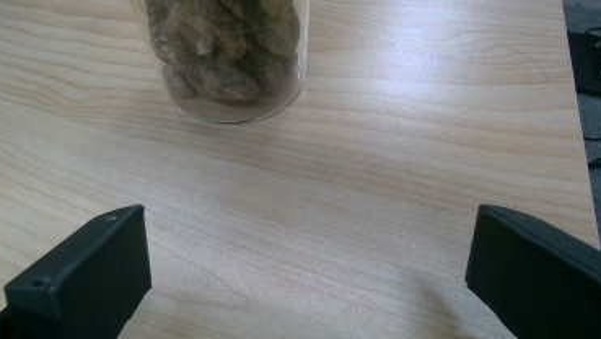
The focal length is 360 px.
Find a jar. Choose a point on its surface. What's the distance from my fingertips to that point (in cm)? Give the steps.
Where the fingertips would meet: pixel (305, 215), depth ≈ 11.2 cm
Jar: pixel (227, 44), depth ≈ 11.8 cm
Ahead = object depth − fingertip depth = 11.8 − 11.2 = 0.6 cm
Right of the fingertips ≈ -2.6 cm
Down from the fingertips ≈ -5.7 cm
Straight-line distance = √(ahead² + right² + down²) = √(0.6² + (-2.6)² + (-5.7)²) = 6.3 cm
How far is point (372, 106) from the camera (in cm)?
15.0
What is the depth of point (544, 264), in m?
0.066
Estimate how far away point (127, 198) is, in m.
0.129
